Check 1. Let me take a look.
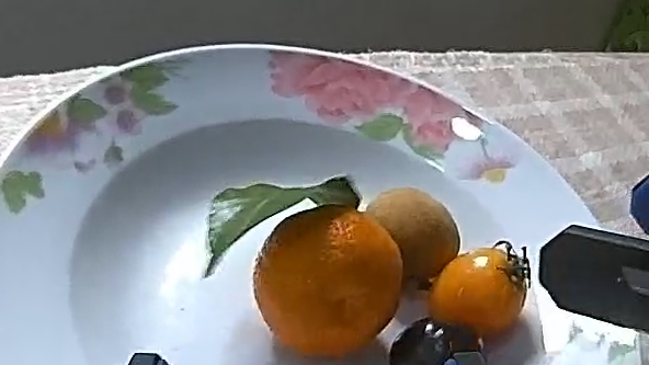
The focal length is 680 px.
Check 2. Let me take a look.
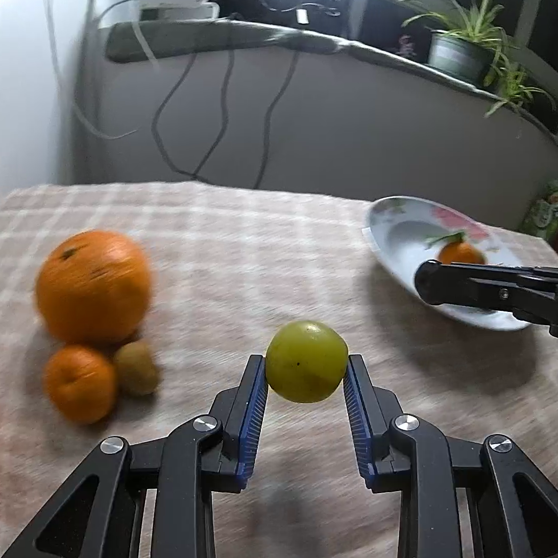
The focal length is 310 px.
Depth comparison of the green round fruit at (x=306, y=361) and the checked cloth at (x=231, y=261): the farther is the checked cloth.
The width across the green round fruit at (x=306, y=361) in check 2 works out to 29 mm.
